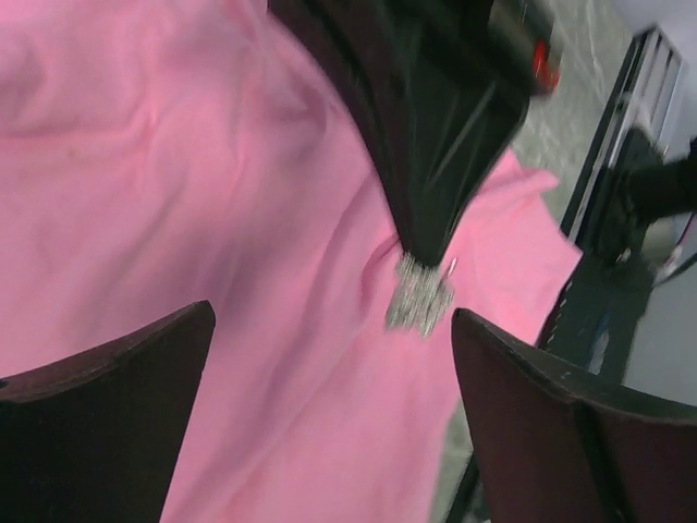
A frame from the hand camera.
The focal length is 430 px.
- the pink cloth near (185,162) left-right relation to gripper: Left
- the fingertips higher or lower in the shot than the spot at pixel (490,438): Higher
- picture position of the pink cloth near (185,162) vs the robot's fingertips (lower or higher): Higher
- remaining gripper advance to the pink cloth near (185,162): 13.7 cm
